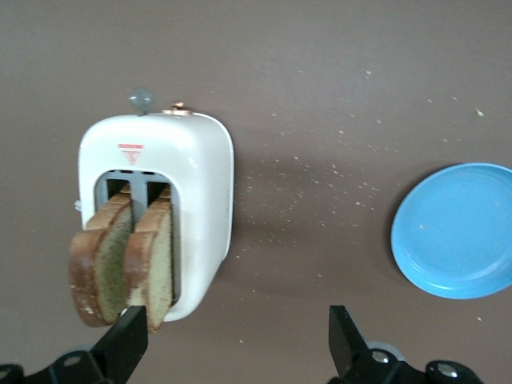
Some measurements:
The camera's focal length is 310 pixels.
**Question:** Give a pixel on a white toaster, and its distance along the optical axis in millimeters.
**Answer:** column 203, row 200, 306mm

